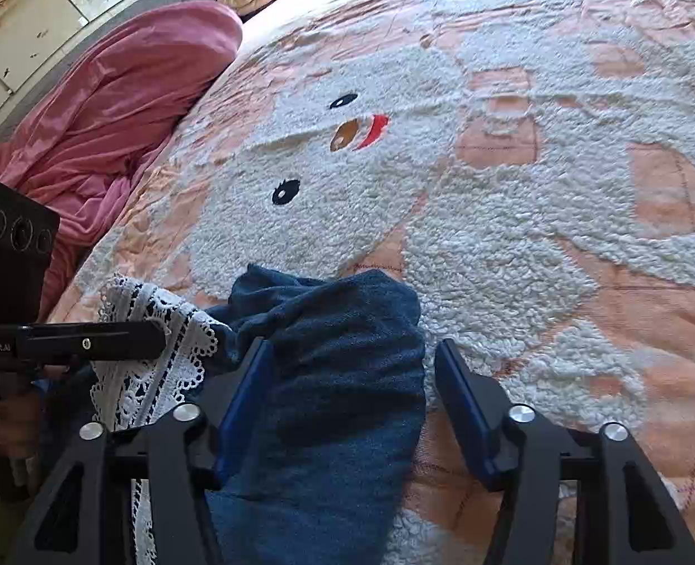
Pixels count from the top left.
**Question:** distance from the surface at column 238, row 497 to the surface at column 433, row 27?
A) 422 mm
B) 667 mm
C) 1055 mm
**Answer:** A)

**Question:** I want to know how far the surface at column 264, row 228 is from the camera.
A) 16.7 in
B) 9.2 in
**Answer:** B)

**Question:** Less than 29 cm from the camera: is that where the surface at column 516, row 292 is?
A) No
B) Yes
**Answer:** B)

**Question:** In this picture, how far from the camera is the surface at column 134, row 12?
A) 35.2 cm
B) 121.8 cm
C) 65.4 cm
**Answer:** B)

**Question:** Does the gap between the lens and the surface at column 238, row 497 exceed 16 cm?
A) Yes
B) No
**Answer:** B)

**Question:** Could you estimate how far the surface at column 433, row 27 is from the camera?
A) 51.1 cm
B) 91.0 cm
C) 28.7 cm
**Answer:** C)

